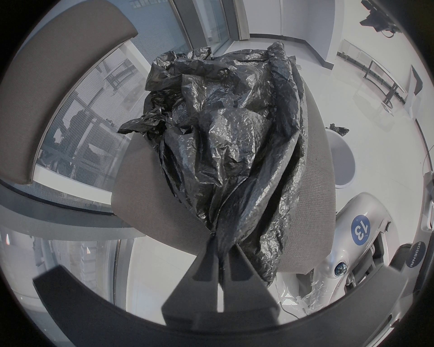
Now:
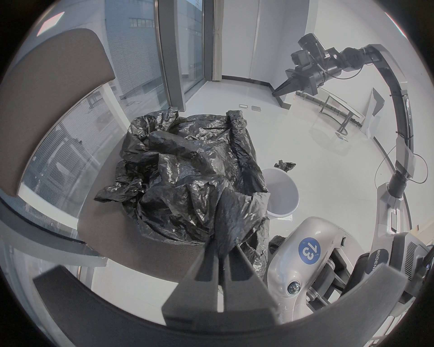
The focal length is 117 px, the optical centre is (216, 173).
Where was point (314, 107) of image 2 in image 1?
[357, 71]
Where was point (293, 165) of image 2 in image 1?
[347, 130]
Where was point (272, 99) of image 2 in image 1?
[311, 57]
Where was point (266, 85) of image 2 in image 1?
[301, 42]
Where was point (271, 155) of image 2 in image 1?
hidden
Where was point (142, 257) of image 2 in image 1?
[199, 236]
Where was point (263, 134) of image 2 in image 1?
hidden
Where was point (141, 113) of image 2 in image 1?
hidden
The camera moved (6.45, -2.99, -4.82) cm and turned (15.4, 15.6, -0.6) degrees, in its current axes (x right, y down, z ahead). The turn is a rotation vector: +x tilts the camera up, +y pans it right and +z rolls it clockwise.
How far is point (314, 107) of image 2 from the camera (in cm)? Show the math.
Match in image 1: (357, 71)
Lens distortion: too large to triangulate
Depth by eye ≈ 175.3 cm
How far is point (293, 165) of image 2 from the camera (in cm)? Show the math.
Match in image 1: (347, 130)
Lens distortion: too large to triangulate
Depth by eye ≈ 62.1 cm
